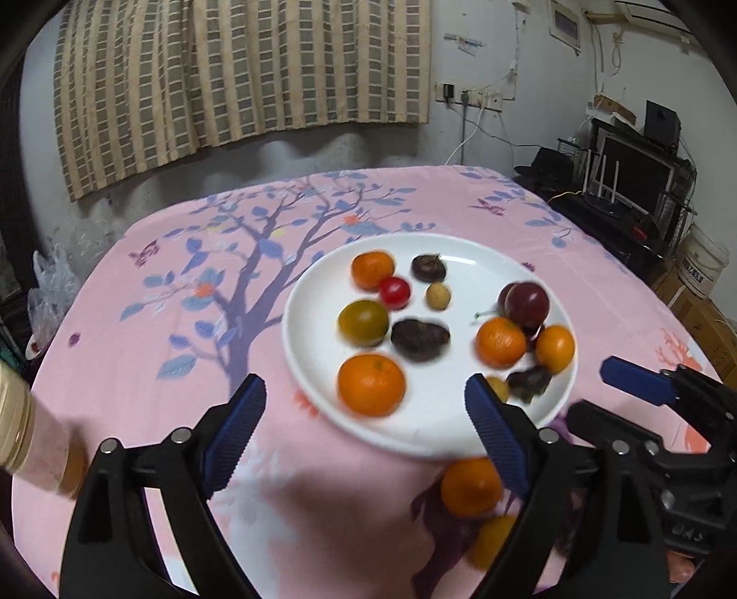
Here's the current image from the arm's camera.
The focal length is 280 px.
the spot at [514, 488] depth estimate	6.2 cm
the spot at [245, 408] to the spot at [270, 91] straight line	99.9 cm
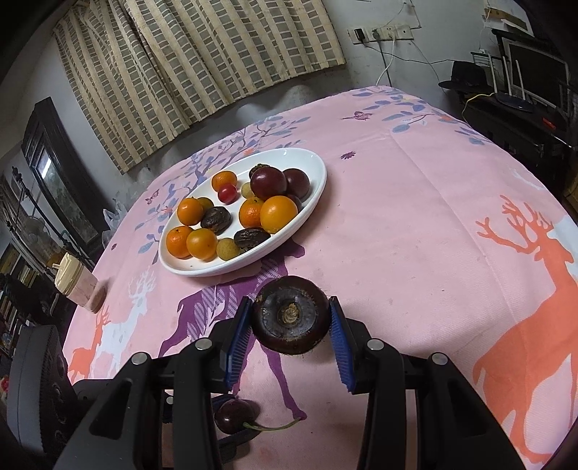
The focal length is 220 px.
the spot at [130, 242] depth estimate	43.3 cm
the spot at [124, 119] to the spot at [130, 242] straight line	97.3 cm
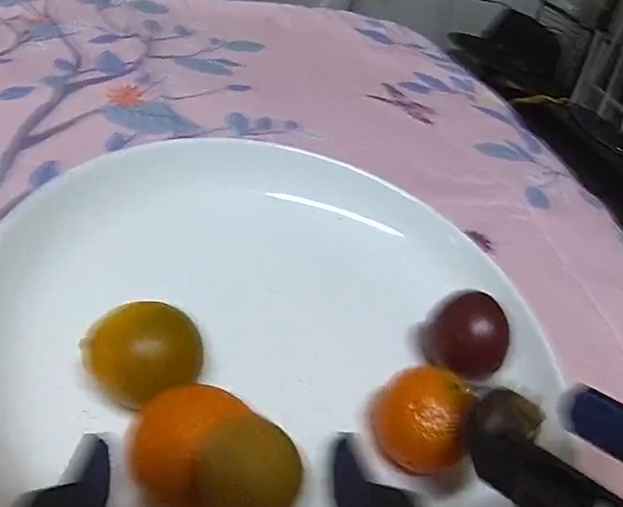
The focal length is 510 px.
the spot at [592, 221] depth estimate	40.5 cm
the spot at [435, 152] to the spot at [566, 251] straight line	13.0 cm
